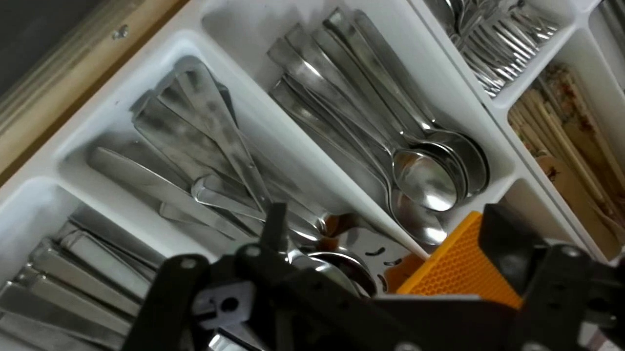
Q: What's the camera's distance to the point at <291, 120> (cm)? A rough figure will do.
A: 26 centimeters from the camera.
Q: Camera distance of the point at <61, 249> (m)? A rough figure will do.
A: 0.23 meters.
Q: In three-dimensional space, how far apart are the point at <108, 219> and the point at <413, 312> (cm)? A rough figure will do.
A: About 21 centimeters apart.
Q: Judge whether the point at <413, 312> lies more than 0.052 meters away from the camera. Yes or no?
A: Yes.
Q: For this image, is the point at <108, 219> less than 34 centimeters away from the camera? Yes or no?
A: Yes.
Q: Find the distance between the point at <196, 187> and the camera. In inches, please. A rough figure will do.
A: 10 inches, roughly.
